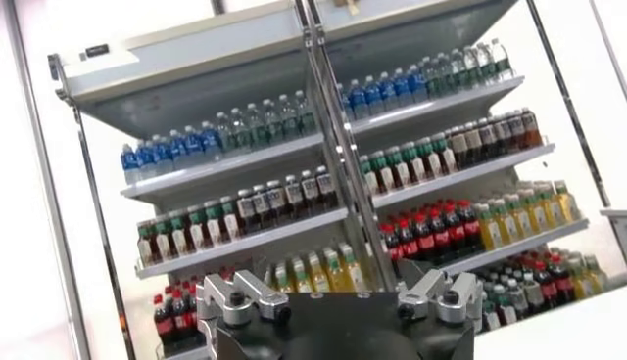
(1) Camera-to-spot at column 348, row 191 range? In feet, please. No need to be exact. Use a full sentence.
Solution: The range from the camera to the spot at column 348, row 191 is 4ft.
(2) Camera-to-spot at column 335, row 191 range? In feet, please. No need to be exact. Use a full sentence.
Solution: The range from the camera to the spot at column 335, row 191 is 5ft.
(3) Camera-to-spot at column 575, row 265 range? In feet, please. No need to be exact. Use a full sentence.
Solution: The range from the camera to the spot at column 575, row 265 is 4ft.
(4) Camera-to-spot at column 538, row 212 range? In feet, please. No need to be exact. Use a full sentence.
Solution: The range from the camera to the spot at column 538, row 212 is 5ft.
(5) Camera-to-spot at column 210, row 169 range? In feet, please. No need to be exact. Use a full sentence.
Solution: The range from the camera to the spot at column 210, row 169 is 4ft.
(6) Camera-to-spot at column 475, row 178 range? In feet, please. No need to be exact. Use a full sentence.
Solution: The range from the camera to the spot at column 475, row 178 is 6ft.
